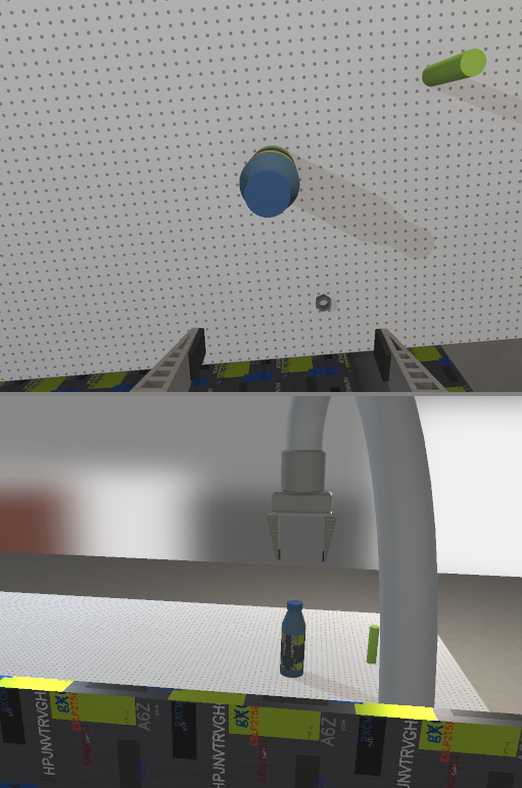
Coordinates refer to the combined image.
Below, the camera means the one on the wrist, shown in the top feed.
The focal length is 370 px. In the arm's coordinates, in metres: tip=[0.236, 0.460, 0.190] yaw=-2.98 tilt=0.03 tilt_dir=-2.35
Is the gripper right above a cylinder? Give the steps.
Cylinder: at (455, 68)
Going straight down, the gripper lands at: (284, 213)
Error right in the picture ~ 0.133 m
Error up in the picture ~ 0.133 m
Picture right, in the arm's axes = (cos(yaw), sin(yaw)) = (cos(-2.98), sin(-2.98)) = (-0.987, -0.161)
Picture up, in the arm's axes = (-sin(yaw), cos(yaw)) = (0.161, -0.987)
Move = error right * picture right + error up * picture up = 0.133 * (-0.987, -0.161) + 0.133 * (0.161, -0.987) = (-0.110, -0.153) m
New position = tip + move = (0.236, 0.460) + (-0.110, -0.153) = (0.126, 0.307) m
Distance to move = sqrt((-0.110)**2 + (-0.153)**2) = 0.188 m
Lined up (within 0.02 m)? 0.188 >= 0.02, so no
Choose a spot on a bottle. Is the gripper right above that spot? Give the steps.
Bottle: at (270, 184)
Going straight down, the gripper lands at: (284, 213)
Error right in the picture ~ -0.011 m
Error up in the picture ~ 0.055 m
Picture right, in the arm's axes = (cos(yaw), sin(yaw)) = (cos(-2.98), sin(-2.98)) = (-0.987, -0.161)
Picture up, in the arm's axes = (-sin(yaw), cos(yaw)) = (0.161, -0.987)
Move = error right * picture right + error up * picture up = -0.011 * (-0.987, -0.161) + 0.055 * (0.161, -0.987) = (0.020, -0.053) m
New position = tip + move = (0.236, 0.460) + (0.020, -0.053) = (0.256, 0.407) m
Distance to move = sqrt(0.020**2 + (-0.053)**2) = 0.057 m
Lined up (within 0.02 m)? 0.057 >= 0.02, so no
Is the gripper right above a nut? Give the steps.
Nut: at (324, 306)
Going straight down, the gripper lands at: (284, 213)
Error right in the picture ~ 0.044 m
Error up in the picture ~ -0.109 m
Picture right, in the arm's axes = (cos(yaw), sin(yaw)) = (cos(-2.98), sin(-2.98)) = (-0.987, -0.161)
Picture up, in the arm's axes = (-sin(yaw), cos(yaw)) = (0.161, -0.987)
Move = error right * picture right + error up * picture up = 0.044 * (-0.987, -0.161) + (-0.109) * (0.161, -0.987) = (-0.061, 0.100) m
New position = tip + move = (0.236, 0.460) + (-0.061, 0.100) = (0.175, 0.560) m
Distance to move = sqrt((-0.061)**2 + 0.100**2) = 0.117 m
Lined up (within 0.02 m)? 0.117 >= 0.02, so no
